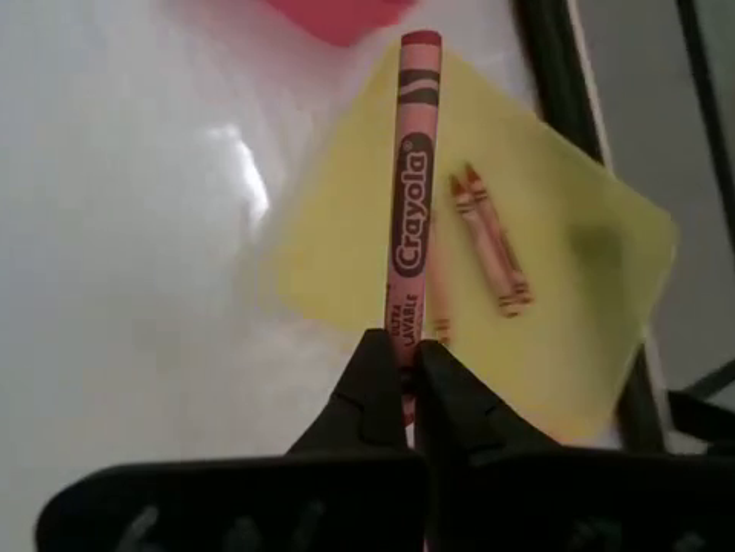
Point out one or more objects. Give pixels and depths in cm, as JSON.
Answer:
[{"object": "yellow bin", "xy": [582, 292], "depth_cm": 27.9}]

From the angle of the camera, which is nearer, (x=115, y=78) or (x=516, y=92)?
(x=115, y=78)

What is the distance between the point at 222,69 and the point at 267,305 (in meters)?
0.111

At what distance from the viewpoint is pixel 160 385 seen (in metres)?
0.208

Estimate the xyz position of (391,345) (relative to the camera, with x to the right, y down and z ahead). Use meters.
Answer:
(0.005, 0.014, 0.097)

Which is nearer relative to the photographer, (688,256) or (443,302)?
(443,302)

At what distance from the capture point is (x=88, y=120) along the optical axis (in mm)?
206

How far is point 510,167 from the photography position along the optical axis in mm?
280

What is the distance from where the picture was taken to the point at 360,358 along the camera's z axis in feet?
0.306

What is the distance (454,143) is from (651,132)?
4.328 feet

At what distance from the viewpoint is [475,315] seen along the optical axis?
0.276 meters

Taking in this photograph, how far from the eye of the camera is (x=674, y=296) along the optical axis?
1329 millimetres

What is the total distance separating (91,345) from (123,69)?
4.71 inches

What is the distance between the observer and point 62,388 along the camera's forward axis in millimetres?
195

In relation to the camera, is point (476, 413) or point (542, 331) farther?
point (542, 331)

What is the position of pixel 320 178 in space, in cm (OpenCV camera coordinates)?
(-2.3, -4.7, 24.0)

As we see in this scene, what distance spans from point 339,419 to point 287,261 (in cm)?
16.9

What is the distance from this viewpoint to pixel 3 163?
194 millimetres
